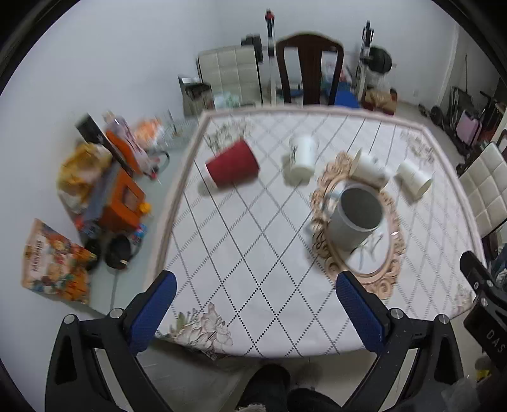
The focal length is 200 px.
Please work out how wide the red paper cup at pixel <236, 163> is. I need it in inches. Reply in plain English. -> From the image, the width of the red paper cup at pixel <236, 163> is estimated at 4.0 inches.
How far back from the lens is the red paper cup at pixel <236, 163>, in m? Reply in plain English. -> The distance between the lens and the red paper cup at pixel <236, 163> is 0.395 metres.
